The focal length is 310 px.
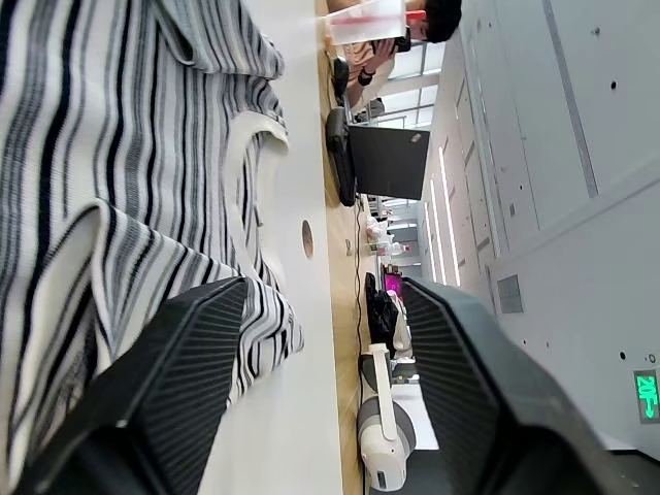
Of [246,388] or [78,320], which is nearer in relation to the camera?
[78,320]

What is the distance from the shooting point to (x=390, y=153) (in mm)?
929

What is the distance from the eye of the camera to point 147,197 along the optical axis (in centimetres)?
13.2

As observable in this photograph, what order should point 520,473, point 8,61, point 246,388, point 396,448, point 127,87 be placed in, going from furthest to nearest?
point 396,448
point 246,388
point 127,87
point 8,61
point 520,473

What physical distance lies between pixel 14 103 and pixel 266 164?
0.19 metres

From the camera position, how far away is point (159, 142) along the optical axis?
14.1 cm

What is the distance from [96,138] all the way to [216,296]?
7.7cm

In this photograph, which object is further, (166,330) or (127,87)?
(127,87)

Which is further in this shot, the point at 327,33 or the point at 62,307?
the point at 327,33

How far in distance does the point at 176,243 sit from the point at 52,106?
59mm

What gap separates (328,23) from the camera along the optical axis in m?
0.72

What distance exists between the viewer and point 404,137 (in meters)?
0.85

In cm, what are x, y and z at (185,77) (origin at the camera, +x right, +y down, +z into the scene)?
(-7.5, -10.0, 16.6)

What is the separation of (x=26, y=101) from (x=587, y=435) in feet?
0.50

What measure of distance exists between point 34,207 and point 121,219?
0.078ft

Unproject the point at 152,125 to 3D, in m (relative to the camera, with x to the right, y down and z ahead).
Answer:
(-0.076, -0.062, 0.137)

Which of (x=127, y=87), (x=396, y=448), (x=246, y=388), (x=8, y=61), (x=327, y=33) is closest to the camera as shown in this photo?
(x=8, y=61)

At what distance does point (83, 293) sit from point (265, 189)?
0.607ft

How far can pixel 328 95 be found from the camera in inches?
27.15

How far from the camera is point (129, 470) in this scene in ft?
0.20

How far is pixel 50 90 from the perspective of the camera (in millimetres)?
94

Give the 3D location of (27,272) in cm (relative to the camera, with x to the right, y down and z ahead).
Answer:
(-8.3, 0.2, 8.6)

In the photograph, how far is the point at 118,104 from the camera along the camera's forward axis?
119 millimetres
